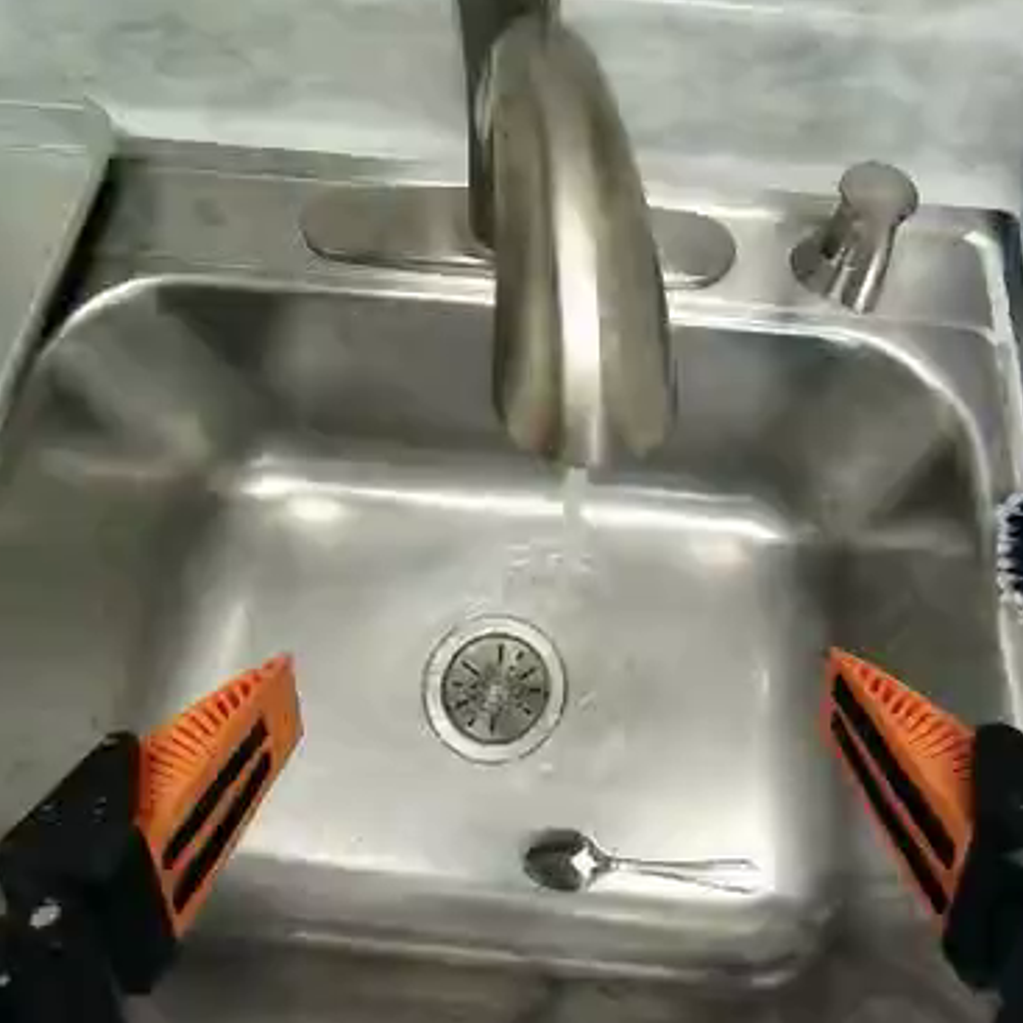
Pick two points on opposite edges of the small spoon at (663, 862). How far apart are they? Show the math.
Actual span ~ 16.6 cm
Endpoints: (522, 858), (753, 865)
Apparent span = sqrt((753 - 522)**2 + (865 - 858)**2) = 231 px
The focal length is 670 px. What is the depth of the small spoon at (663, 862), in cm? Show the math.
Distance from the camera = focal length * actual span / apparent span = 670 * 16.6 / 231 = 48.1 cm
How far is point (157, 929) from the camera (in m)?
0.120
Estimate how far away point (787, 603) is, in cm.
52.3
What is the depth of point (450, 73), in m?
0.396
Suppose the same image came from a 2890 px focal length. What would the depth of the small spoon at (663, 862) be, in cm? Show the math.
Distance from the camera = focal length * actual span / apparent span = 2890 * 16.6 / 231 = 207.7 cm
